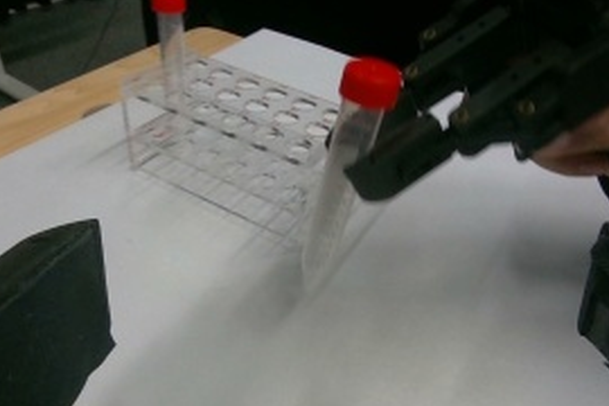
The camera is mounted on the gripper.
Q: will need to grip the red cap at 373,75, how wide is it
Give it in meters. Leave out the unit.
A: 0.02
